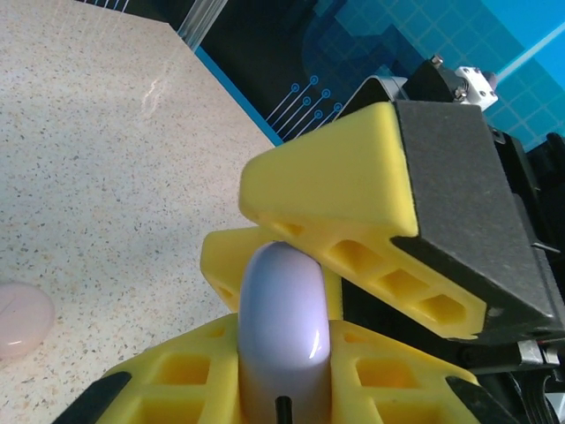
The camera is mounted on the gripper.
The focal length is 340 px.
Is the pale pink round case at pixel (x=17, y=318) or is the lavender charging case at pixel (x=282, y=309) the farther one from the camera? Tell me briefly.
That's the pale pink round case.
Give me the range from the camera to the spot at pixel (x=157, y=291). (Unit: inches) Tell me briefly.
It's 12.7 inches away.
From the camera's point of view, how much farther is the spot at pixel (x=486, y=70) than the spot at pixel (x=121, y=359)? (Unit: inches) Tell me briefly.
My estimate is 11.7 inches.
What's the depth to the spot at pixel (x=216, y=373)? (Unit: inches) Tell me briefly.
The camera is 2.5 inches from the spot at pixel (x=216, y=373).
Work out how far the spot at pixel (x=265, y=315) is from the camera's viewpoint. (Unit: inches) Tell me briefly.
Around 2.8 inches.
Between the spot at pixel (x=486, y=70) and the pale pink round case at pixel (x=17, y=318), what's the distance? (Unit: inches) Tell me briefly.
Around 27.0 inches.
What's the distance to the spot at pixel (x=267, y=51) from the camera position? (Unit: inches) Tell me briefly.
Somewhere near 28.0 inches.
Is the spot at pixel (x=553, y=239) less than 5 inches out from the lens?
Yep.
